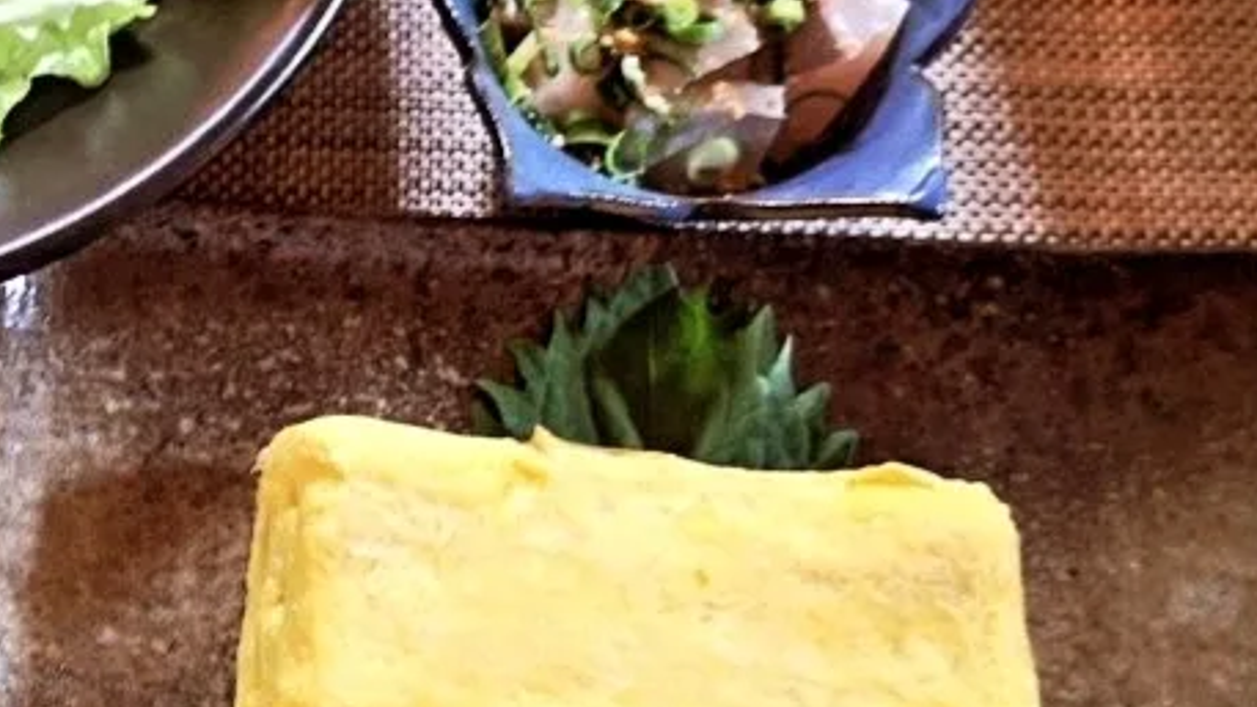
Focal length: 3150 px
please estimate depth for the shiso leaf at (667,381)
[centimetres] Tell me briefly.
The shiso leaf at (667,381) sits 50.0 centimetres from the camera.
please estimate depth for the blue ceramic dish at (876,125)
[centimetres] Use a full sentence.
The blue ceramic dish at (876,125) sits 49.2 centimetres from the camera.
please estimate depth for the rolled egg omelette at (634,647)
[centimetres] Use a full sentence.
The rolled egg omelette at (634,647) sits 46.4 centimetres from the camera.
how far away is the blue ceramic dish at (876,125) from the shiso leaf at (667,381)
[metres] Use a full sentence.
distance from the shiso leaf at (667,381) to the blue ceramic dish at (876,125) is roughly 0.052 metres
